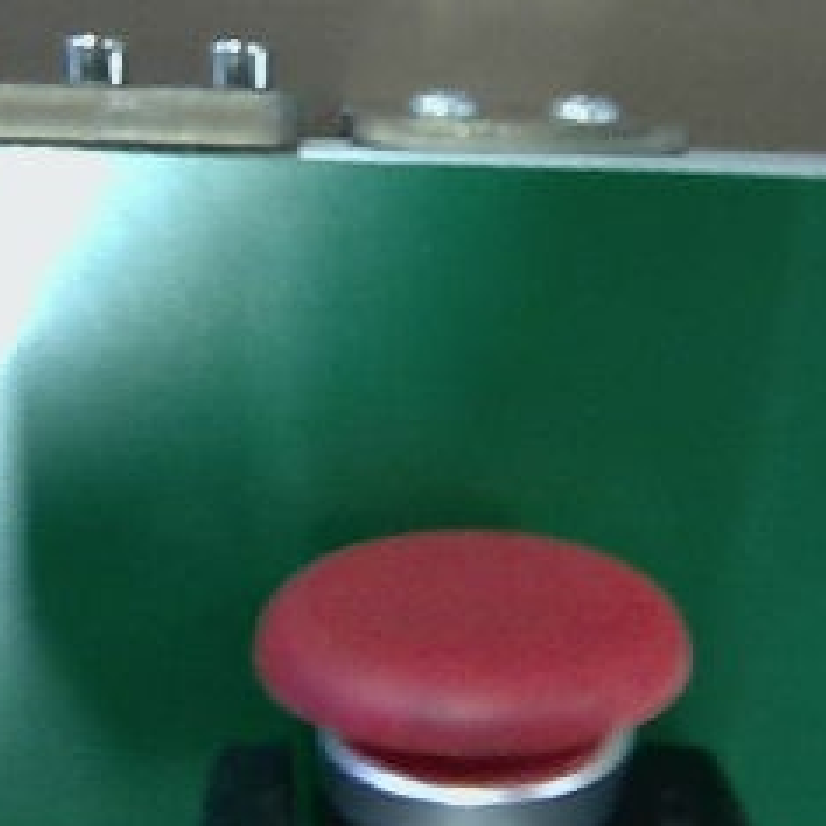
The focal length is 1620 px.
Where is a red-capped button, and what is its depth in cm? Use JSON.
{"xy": [474, 656], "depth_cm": 14.1}
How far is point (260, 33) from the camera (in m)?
0.23
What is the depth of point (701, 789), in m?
0.15
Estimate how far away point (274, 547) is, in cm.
16.8
